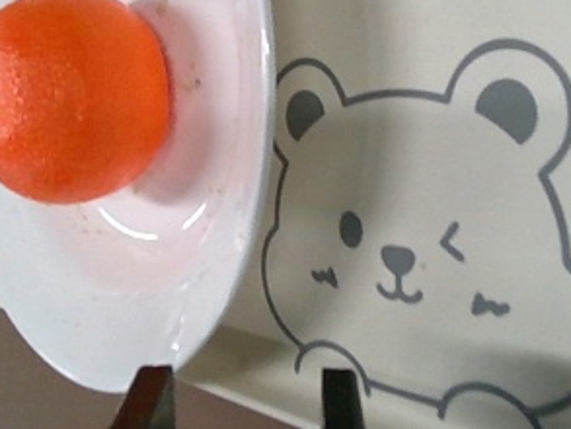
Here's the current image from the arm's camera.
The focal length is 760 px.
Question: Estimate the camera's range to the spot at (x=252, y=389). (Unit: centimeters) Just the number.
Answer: 26.9

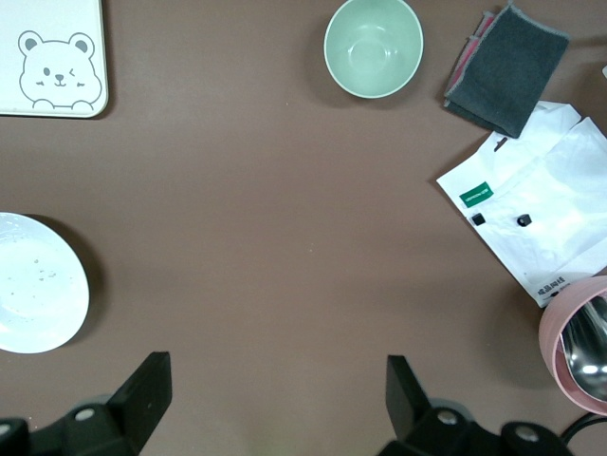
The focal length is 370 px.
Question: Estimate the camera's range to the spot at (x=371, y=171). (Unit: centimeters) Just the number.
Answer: 53.0

